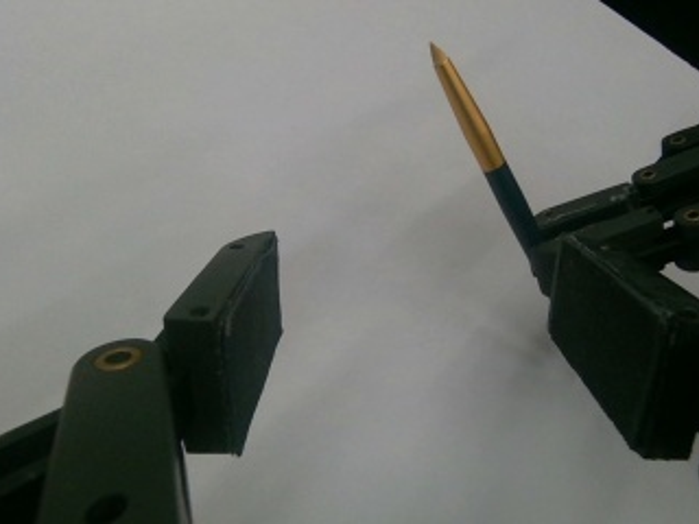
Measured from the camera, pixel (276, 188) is 22 cm away.
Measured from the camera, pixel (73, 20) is 24 cm away.
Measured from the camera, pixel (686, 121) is 38 cm away.
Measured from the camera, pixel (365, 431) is 18 cm away.
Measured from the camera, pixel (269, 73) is 26 cm away.
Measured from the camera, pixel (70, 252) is 18 cm away.
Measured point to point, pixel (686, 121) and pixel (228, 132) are 37 cm apart.
